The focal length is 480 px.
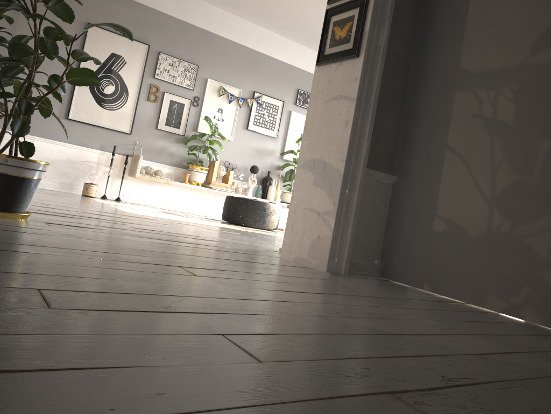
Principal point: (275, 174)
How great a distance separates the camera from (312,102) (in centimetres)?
288

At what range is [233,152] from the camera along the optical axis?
7.22 m

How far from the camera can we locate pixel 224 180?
7010 mm

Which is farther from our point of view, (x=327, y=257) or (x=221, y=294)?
(x=327, y=257)

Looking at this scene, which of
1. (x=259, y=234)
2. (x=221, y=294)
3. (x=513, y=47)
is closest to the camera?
(x=221, y=294)

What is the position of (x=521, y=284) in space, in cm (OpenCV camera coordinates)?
(109, 49, 211)

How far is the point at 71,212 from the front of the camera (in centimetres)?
321

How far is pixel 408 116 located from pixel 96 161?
4492 mm

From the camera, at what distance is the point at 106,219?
10.4 feet

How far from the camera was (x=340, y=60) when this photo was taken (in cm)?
271

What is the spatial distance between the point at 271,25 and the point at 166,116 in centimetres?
216

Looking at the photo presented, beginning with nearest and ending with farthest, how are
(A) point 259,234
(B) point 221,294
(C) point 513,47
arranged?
1. (B) point 221,294
2. (C) point 513,47
3. (A) point 259,234

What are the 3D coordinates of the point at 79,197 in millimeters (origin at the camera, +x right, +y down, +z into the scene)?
(-2234, 258, 5436)

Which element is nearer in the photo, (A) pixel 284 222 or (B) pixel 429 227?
(B) pixel 429 227

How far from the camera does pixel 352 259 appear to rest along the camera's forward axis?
105 inches

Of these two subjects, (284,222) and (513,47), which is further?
(284,222)

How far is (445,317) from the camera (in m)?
1.78

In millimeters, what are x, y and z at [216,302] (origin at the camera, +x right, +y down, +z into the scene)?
(-160, 347, 1290)

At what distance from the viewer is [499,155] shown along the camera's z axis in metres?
2.31

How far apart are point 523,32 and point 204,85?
512 cm

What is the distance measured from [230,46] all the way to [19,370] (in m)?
6.82

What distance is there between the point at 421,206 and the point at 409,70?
0.83 metres

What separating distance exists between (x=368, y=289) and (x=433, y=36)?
1.55m
